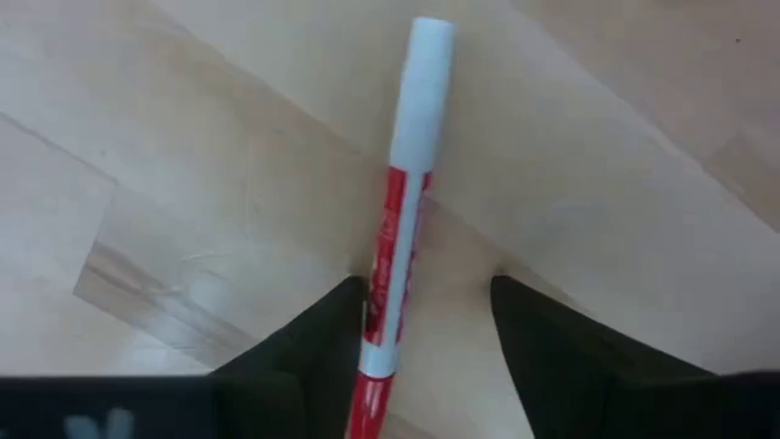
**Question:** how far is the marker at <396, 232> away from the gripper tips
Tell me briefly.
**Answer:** approx 0.03 m

